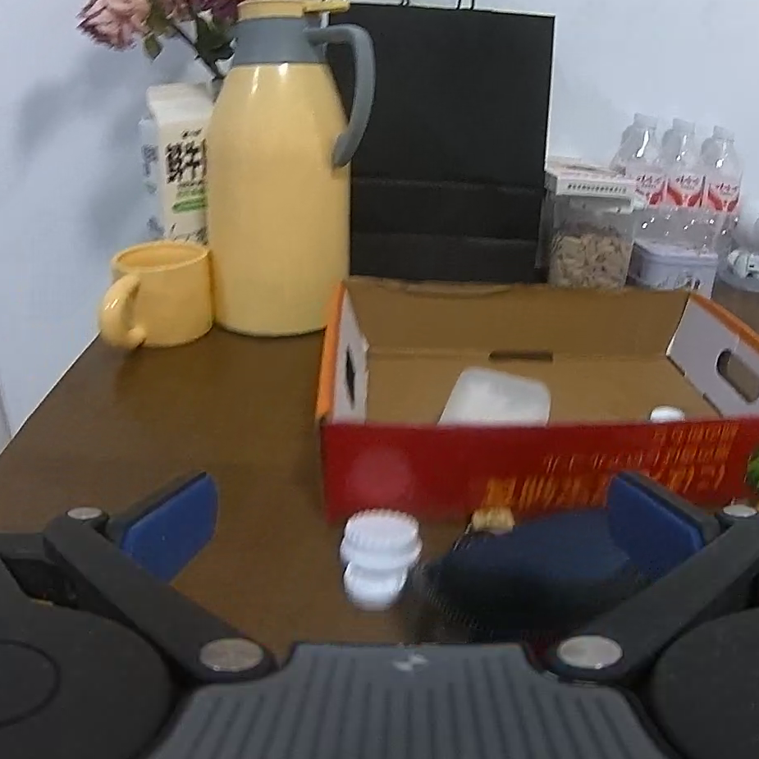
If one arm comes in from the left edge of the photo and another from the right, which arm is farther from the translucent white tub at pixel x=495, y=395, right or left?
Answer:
Left
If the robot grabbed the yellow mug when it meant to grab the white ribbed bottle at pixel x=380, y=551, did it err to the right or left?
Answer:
Left
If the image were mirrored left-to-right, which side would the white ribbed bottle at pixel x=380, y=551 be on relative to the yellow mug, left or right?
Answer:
Left
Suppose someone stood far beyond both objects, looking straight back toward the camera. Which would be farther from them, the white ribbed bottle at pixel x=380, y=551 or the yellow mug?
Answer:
The white ribbed bottle
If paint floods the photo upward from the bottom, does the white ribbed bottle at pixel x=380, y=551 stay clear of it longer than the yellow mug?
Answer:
No
